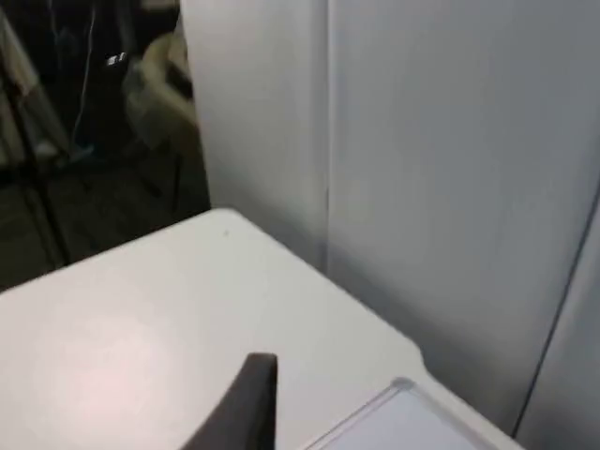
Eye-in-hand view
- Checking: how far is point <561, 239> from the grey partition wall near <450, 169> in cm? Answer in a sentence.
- It comes to 15.2 centimetres.
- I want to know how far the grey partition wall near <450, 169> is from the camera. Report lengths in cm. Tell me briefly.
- Estimated at 68.8 centimetres.
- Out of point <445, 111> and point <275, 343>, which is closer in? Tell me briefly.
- Closer: point <445, 111>
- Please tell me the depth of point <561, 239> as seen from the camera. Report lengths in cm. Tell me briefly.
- 60.1 centimetres from the camera.
